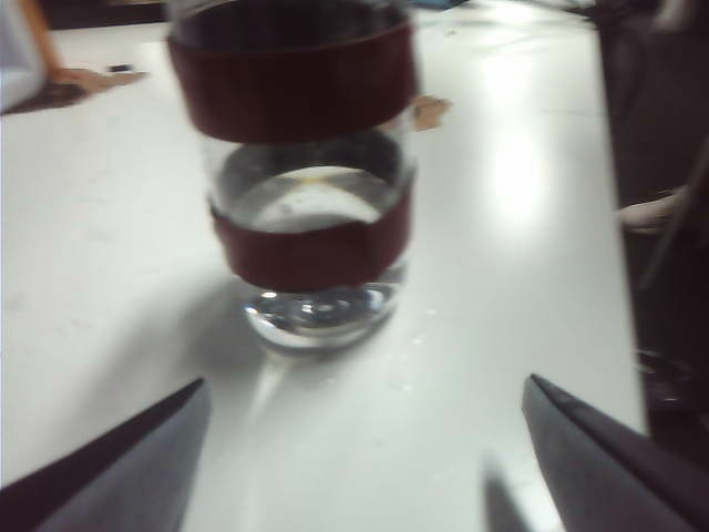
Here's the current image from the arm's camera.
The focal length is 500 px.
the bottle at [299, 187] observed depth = 0.133 m.
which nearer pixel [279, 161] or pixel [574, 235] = Pixel [279, 161].
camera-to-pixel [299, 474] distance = 0.144 m.
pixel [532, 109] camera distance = 0.315 m.
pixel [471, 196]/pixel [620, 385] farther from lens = Pixel [471, 196].
